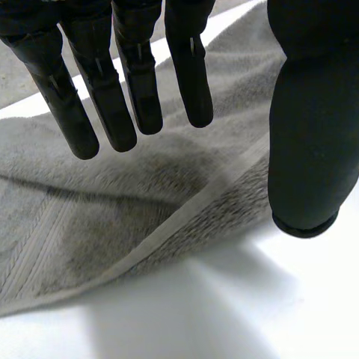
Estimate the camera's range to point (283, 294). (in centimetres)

Depth: 21.4 cm.

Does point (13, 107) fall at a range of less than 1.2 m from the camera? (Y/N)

Y

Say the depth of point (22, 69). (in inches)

That's 23.8 in.

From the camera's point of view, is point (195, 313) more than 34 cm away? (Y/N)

N

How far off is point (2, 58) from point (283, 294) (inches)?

Looks like 25.5 in.

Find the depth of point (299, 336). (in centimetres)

Roughly 19.6 cm.

